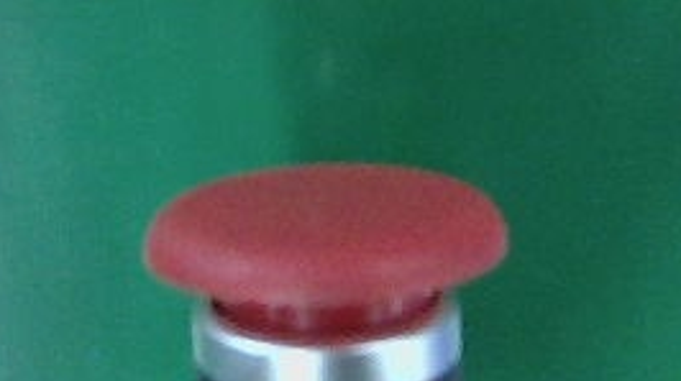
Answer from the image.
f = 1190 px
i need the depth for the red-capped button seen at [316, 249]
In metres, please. The camera is 0.139 m from the red-capped button seen at [316, 249].
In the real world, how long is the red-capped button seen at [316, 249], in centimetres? Around 4.4 cm long.
